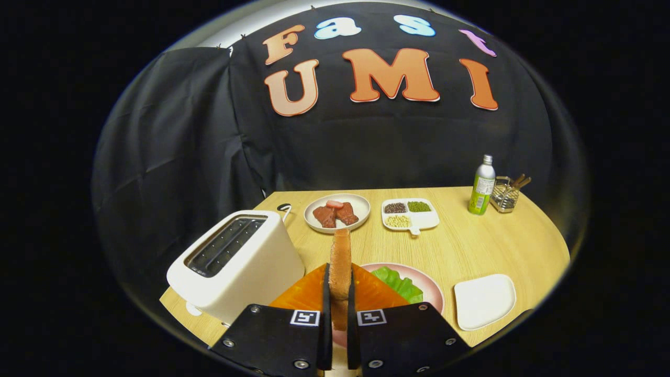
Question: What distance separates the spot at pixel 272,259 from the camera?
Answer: Looks like 20.5 cm.

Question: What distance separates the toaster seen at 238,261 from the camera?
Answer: Looks like 15.3 cm.

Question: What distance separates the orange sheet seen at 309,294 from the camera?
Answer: Looks like 9.1 cm.

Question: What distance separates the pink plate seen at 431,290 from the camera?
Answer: Looks like 21.7 cm.

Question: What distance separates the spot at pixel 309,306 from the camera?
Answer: Looks like 7.6 cm.

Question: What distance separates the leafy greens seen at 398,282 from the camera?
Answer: Looks like 24.7 cm.

